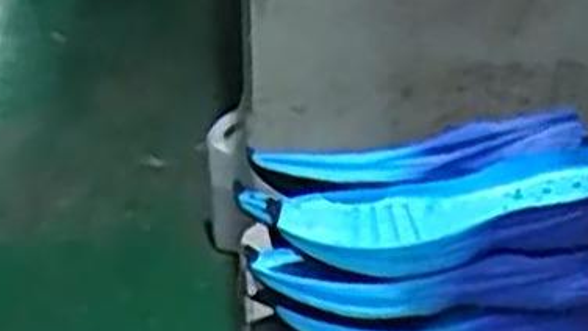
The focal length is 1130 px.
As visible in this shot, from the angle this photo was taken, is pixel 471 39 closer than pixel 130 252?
Yes

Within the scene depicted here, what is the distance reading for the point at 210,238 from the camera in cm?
230.0

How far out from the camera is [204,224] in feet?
7.657

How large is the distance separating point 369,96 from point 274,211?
2.874 feet

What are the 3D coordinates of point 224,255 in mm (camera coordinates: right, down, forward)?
(-136, 176, 2210)

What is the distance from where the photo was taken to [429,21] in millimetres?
1623

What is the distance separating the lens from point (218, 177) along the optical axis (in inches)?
85.84

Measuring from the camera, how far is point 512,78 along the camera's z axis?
1655mm

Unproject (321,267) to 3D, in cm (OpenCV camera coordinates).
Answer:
(1.8, 6.7, 73.6)

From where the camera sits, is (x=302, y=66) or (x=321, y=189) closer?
(x=321, y=189)

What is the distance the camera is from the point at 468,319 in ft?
2.409

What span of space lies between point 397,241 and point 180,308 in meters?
1.518

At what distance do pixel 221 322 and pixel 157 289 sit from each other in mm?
220

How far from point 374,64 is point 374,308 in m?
0.928

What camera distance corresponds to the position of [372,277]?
721 mm

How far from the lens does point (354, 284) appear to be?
0.723 m

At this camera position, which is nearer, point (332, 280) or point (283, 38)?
point (332, 280)

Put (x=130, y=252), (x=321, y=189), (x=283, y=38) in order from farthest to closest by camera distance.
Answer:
(x=130, y=252) > (x=283, y=38) > (x=321, y=189)

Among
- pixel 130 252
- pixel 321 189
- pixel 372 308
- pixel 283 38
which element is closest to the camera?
pixel 372 308

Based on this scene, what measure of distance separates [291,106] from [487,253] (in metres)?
0.915

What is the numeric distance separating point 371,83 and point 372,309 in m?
0.915

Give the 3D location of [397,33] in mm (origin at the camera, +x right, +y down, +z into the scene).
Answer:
(150, -191, 1626)

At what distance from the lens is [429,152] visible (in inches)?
32.07
